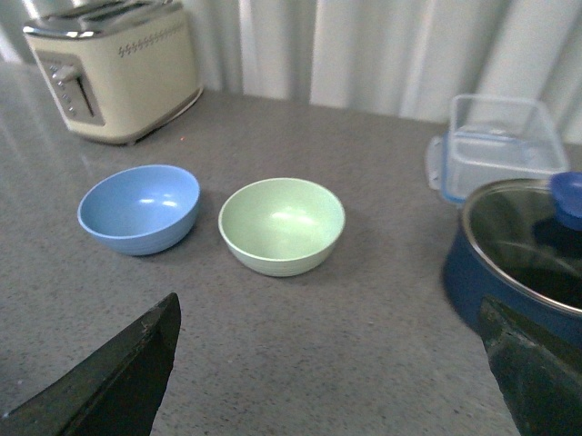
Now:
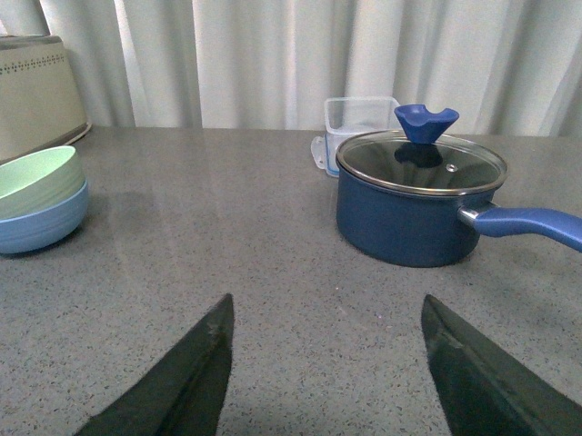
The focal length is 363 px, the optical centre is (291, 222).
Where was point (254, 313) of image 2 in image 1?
[342, 380]
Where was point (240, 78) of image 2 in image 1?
[359, 55]
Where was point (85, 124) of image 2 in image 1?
[197, 90]
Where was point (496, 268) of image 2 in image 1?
out of view
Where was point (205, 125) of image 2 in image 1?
[313, 101]
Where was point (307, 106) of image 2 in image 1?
[430, 95]
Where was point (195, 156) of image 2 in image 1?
[300, 146]
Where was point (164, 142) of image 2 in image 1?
[270, 120]
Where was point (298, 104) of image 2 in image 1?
[420, 92]
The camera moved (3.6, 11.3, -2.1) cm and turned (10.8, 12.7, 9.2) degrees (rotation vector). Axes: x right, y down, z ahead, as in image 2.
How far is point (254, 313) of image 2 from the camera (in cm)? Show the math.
In image 1: (342, 380)
Lens distortion: small
With the camera's turn undone = (342, 380) rotated by (-10.8, -12.7, -9.2) degrees = (295, 461)
Shift in y = 461 − 313 = 148 px
Pixels from centre = 461 − 222 = 239 px
Depth = (focal length × move down − pixels from centre × move ahead) ÷ shift = (363 × 11.3 − 239 × (-2.1)) ÷ 148 = (4101.9 − (-501.9)) ÷ 148 = 4603.8 ÷ 148 = 31.1 cm
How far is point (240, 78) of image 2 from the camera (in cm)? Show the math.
In image 1: (359, 55)
Lens distortion: small
With the camera's turn undone = (359, 55) rotated by (-10.8, -12.7, -9.2) degrees = (256, 131)
Shift in y = 131 − 78 = 53 px
Pixels from centre = 131 − 222 = -91 px
Depth = (focal length × move down − pixels from centre × move ahead) ÷ shift = (363 × 11.3 − (-91) × (-2.1)) ÷ 53 = (4101.9 − 191.1) ÷ 53 = 3910.8 ÷ 53 = 73.8 cm
